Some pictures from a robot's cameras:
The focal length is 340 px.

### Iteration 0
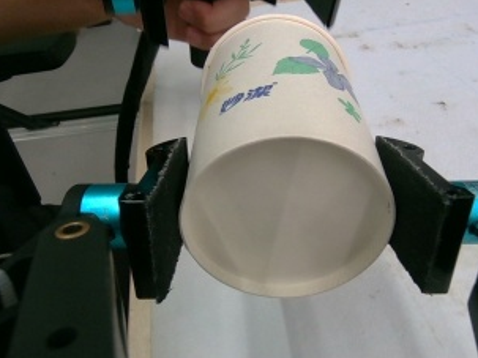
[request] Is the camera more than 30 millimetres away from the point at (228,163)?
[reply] Yes.
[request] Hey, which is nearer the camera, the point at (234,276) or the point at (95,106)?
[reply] The point at (234,276) is closer.
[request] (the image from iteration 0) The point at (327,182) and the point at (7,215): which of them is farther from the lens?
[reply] Looks like the point at (7,215).

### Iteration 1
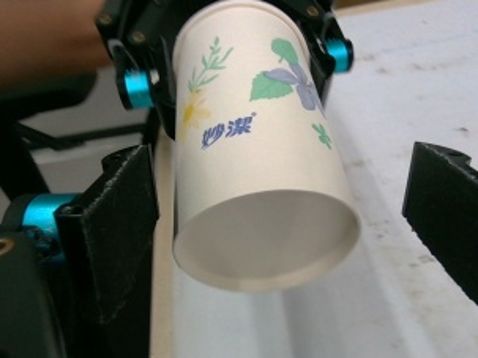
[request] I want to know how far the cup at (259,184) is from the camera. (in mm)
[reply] 83 millimetres from the camera.
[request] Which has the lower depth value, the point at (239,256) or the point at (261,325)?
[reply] Going with the point at (239,256).
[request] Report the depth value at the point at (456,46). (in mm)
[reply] Estimated at 397 millimetres.

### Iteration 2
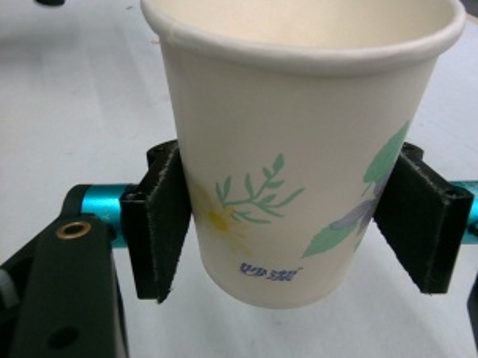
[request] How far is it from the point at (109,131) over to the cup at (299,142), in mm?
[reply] About 219 millimetres apart.
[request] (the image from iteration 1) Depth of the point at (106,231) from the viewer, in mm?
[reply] 77 millimetres.
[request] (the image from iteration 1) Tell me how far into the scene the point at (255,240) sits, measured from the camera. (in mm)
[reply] 104 millimetres.

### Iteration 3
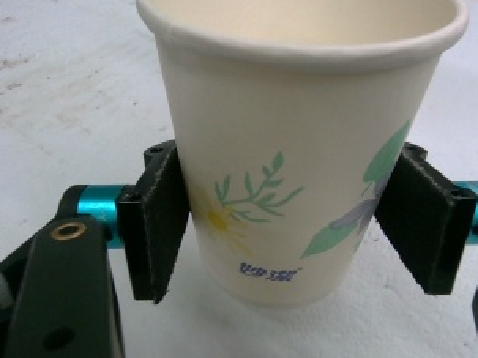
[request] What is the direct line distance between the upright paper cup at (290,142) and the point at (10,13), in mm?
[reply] Around 341 millimetres, point to point.
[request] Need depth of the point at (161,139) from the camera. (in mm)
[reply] Close to 188 millimetres.
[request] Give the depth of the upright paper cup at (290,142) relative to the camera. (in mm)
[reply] The depth is 59 millimetres.

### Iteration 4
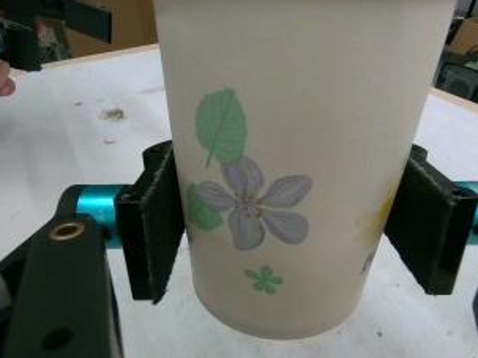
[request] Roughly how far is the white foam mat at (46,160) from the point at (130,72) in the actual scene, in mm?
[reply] About 203 millimetres apart.
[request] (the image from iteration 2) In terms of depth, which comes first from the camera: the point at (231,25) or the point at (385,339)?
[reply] The nearer one is the point at (231,25).
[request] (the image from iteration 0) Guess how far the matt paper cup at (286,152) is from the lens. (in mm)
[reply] About 75 millimetres from the camera.
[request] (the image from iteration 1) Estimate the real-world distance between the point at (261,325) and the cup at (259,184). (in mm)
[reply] I'd say 143 millimetres.
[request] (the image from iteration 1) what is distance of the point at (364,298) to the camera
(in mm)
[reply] Roughly 198 millimetres from the viewpoint.
